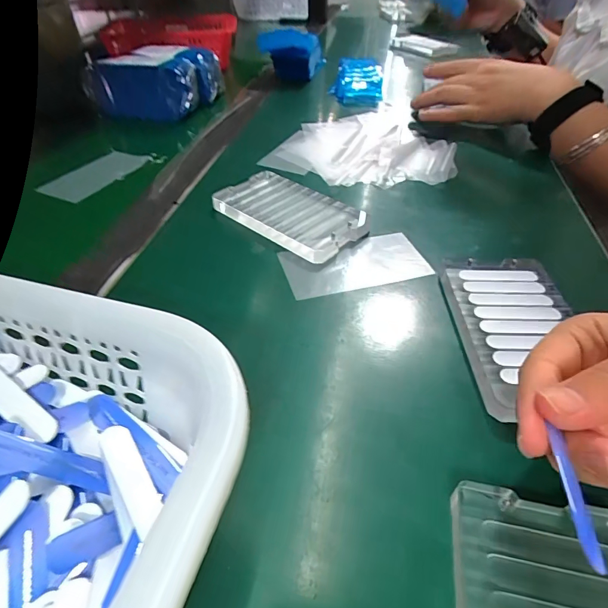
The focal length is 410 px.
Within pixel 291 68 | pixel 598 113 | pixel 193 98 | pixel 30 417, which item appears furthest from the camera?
pixel 291 68

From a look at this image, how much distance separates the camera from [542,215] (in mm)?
488

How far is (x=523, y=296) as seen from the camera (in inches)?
10.30

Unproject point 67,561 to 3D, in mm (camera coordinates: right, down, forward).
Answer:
(-71, 77, 123)

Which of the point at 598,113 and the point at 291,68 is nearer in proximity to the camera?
the point at 598,113

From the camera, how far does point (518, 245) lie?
20.70 inches

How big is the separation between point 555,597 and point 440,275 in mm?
197

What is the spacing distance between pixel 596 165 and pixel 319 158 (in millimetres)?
271

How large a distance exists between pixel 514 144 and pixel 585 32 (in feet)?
0.587

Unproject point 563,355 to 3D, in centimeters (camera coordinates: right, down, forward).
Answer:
(10.5, 2.1, 16.7)

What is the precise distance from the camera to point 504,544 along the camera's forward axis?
15.9 cm

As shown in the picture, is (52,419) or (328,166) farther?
(328,166)

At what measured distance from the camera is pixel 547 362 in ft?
0.541

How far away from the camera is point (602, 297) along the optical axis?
54.5 cm

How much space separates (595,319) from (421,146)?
334 mm

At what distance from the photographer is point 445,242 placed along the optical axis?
0.546 m

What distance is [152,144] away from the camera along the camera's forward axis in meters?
0.545

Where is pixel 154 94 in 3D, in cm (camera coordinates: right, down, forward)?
(-18.6, -26.1, 51.2)

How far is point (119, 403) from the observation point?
0.162m

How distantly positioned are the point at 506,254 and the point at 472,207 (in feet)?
0.304

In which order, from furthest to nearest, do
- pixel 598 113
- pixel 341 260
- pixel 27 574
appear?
pixel 598 113 → pixel 341 260 → pixel 27 574

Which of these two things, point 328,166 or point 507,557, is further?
point 328,166

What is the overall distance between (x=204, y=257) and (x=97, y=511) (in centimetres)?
20.1
